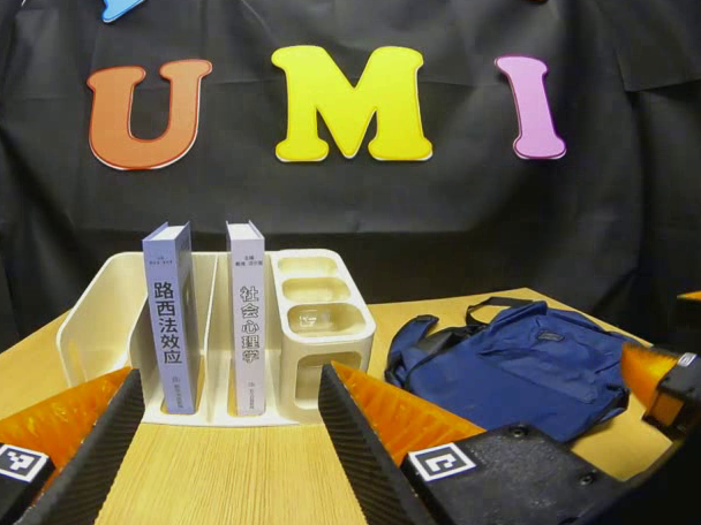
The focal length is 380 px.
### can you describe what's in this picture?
a robot gripper with orange fingers reaches over a wooden table holding a cream desk organizer with two upright books and a blue bag, in front of a black cloth with colorful letters on it.

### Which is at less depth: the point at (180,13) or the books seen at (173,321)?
The books seen at (173,321)

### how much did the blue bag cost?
can't tell from the photo

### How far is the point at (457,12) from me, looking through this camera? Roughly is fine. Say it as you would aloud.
Sixty-nine centimetres

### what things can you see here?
two books, a cream organizer, a blue bag, a table, big colorful letters, a black cloth and gripper fingers

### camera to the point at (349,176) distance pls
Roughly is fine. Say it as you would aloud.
Seventy-five centimetres

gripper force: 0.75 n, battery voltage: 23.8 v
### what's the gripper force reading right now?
0.75 n

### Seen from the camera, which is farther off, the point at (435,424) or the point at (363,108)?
The point at (363,108)

